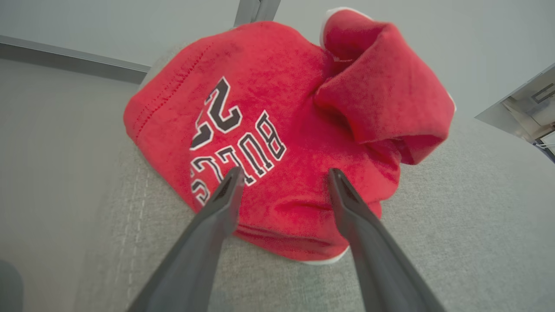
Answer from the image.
**What depth would a depth sensor at the camera report for point (x=86, y=129), in cm?**
About 47.3 cm from the camera.

**Could you estimate how far point (x=239, y=255) is from the camera, in cm?**
That's 11.0 cm.

**Can you estimate how far point (x=163, y=48) is from point (x=42, y=92), in cm?**
Around 30.5 cm.

**closer one? point (x=131, y=25) / point (x=422, y=246)**
Closer: point (x=422, y=246)

**Which one is farther, camera-wise: point (x=457, y=228) or point (x=42, y=92)?**
It's point (x=42, y=92).

